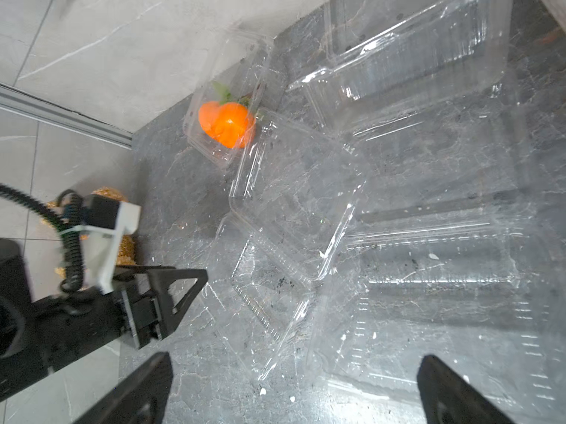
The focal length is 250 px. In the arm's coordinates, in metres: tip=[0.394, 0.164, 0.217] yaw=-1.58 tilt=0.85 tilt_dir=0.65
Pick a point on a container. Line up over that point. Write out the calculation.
Container: pixel (294, 194)
Spot straight below the gripper: (411, 305)
Error right in the image: about -0.143 m
Error up in the image: about 0.131 m
Image right, in the arm's axes = (cos(yaw), sin(yaw)) = (cos(-1.58), sin(-1.58)) = (-0.009, -1.000)
Image up, in the arm's axes = (-sin(yaw), cos(yaw)) = (1.000, -0.009)
Move = error right * image right + error up * image up = -0.143 * (-0.009, -1.000) + 0.131 * (1.000, -0.009) = (0.132, 0.142) m
Target = tip + move = (0.394, 0.164) + (0.132, 0.142) = (0.526, 0.306) m
Length of the move = sqrt(0.132^2 + 0.142^2) = 0.194 m
Lined up before moving (within 0.02 m)? 0.194 >= 0.02, so no
